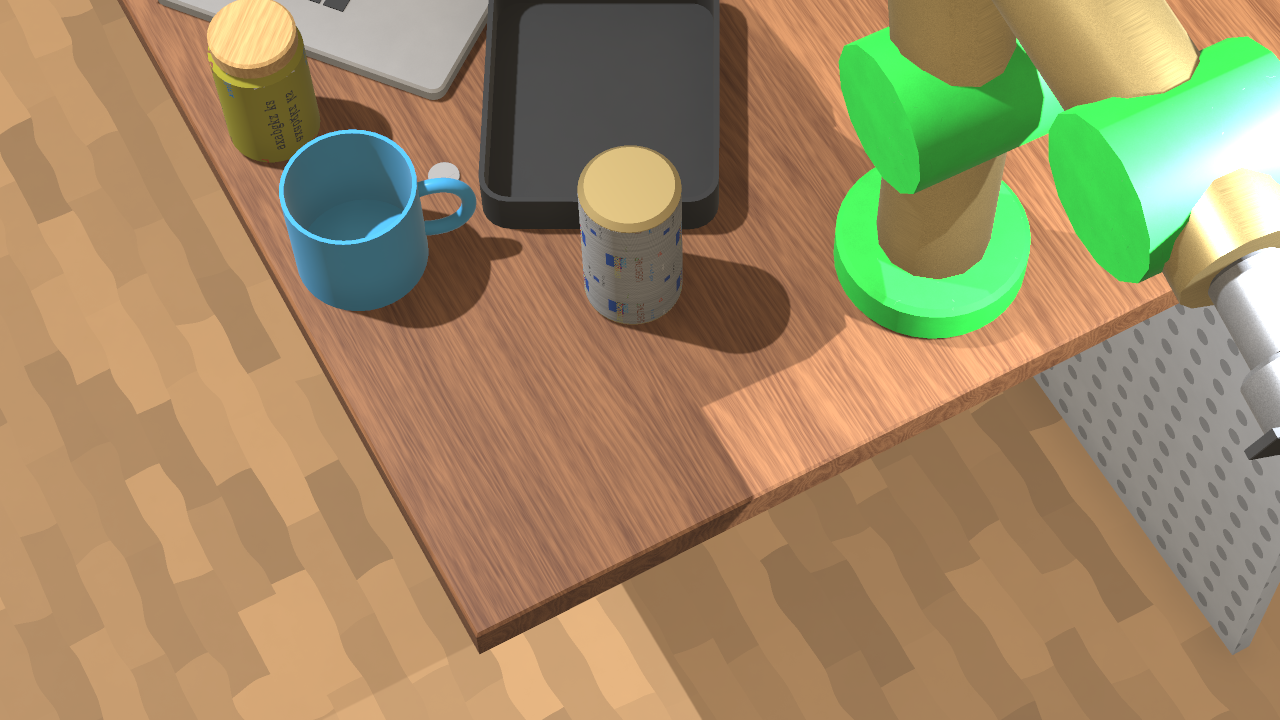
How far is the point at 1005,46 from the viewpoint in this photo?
1.489 m

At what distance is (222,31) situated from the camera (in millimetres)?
1683

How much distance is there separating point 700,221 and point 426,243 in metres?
0.186

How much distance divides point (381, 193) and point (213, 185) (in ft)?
3.645

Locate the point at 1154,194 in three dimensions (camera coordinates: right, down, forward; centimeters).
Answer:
(26.3, -8.5, 129.9)

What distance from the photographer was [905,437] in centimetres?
167.8

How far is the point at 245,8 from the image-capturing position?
169.2 centimetres

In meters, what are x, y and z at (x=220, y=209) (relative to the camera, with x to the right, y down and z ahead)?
(-0.460, -0.165, 2.789)

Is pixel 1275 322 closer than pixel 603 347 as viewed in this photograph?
Yes

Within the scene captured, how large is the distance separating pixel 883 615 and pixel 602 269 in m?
0.982

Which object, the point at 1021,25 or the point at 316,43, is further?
the point at 316,43

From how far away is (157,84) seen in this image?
287.4cm

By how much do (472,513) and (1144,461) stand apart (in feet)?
3.454

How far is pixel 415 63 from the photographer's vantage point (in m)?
1.793

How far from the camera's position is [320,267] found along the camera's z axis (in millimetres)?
1667

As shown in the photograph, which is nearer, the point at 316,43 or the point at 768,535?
the point at 316,43

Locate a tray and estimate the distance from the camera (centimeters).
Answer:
(596, 101), 178.4 centimeters

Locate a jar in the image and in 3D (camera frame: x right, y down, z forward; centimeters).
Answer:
[262, 79], at (-25.0, -18.6, 168.4)

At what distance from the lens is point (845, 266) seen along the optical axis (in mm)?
1680
